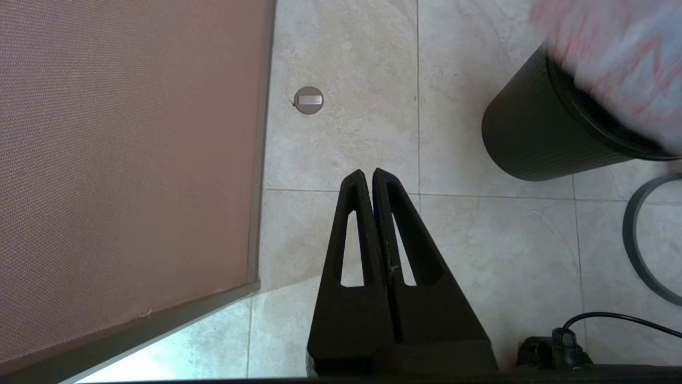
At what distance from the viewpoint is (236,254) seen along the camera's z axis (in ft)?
1.758

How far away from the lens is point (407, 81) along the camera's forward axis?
738mm

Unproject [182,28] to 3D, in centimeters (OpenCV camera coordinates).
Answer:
(-16.3, -17.2, 35.2)

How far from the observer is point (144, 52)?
29.1 cm

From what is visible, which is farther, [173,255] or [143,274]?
[173,255]

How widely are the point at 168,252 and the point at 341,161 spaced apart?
0.417 metres

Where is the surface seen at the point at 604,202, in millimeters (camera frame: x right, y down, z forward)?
(537, 15, 691)

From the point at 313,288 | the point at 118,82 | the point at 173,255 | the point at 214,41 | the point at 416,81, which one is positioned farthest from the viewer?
the point at 416,81

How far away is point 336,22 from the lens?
757mm

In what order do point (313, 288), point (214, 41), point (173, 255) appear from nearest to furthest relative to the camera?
1. point (173, 255)
2. point (214, 41)
3. point (313, 288)

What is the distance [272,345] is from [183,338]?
0.547 ft

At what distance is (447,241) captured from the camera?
2.204ft

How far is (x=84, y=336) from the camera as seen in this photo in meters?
0.241

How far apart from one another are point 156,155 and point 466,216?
0.564 m

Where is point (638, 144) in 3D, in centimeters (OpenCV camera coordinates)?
(35.2, -6.0, 40.1)

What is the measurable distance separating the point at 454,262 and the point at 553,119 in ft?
1.047

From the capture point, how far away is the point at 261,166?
66.2cm

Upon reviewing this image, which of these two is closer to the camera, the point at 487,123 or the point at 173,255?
the point at 173,255

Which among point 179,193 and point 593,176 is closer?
point 179,193

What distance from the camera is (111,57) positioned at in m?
0.252

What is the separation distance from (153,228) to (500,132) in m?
0.576

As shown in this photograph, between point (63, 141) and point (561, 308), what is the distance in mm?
779

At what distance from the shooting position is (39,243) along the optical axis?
205 mm
